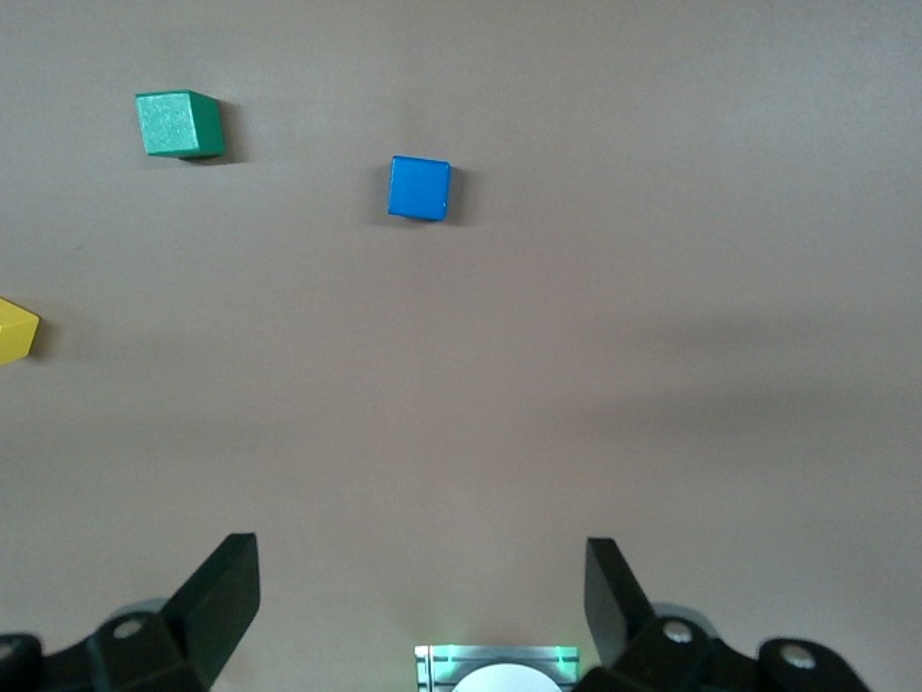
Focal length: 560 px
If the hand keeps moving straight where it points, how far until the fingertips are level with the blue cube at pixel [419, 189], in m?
About 0.340 m along the axis.

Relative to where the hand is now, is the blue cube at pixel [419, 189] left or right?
Pretty sure it's left.

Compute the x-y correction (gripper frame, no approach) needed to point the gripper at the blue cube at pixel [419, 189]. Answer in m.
It's 0.025 m to the left and 0.159 m up in the gripper's frame.

